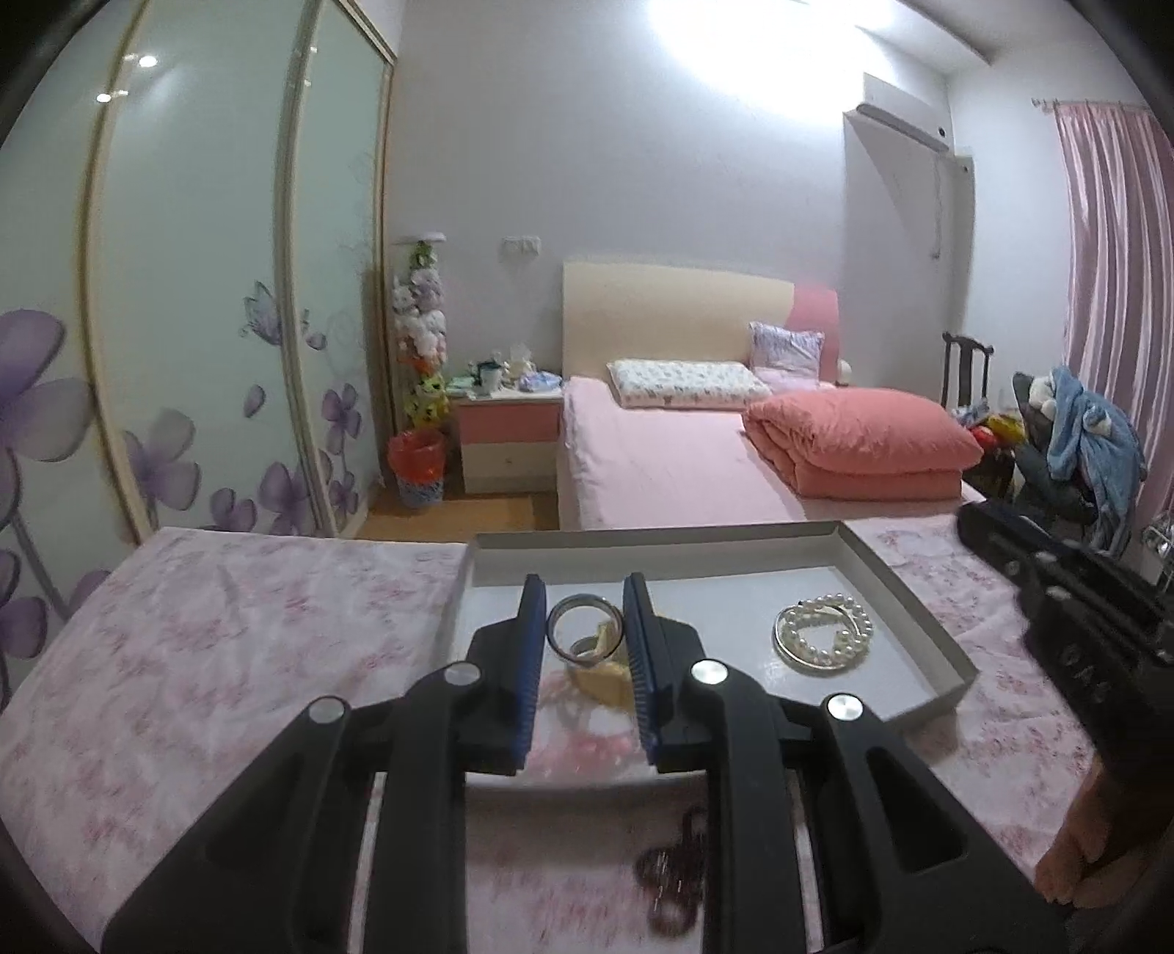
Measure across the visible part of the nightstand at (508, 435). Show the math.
Real size ≈ 46.8 cm
Edge pixels: (506, 389), (511, 491)
Size in the image = √((511 - 506)² + (491 - 389)²) = 102 px
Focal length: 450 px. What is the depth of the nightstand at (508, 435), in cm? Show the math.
Depth = focal length × real size / size in the image = 450 × 46.8 / 102 = 206.5 cm
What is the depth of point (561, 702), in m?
0.237
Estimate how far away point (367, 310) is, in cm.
180.7
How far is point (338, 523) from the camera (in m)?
1.573
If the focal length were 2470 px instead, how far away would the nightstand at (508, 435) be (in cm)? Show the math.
Depth = focal length × real size / size in the image = 2470 × 46.8 / 102 = 1133.3 cm
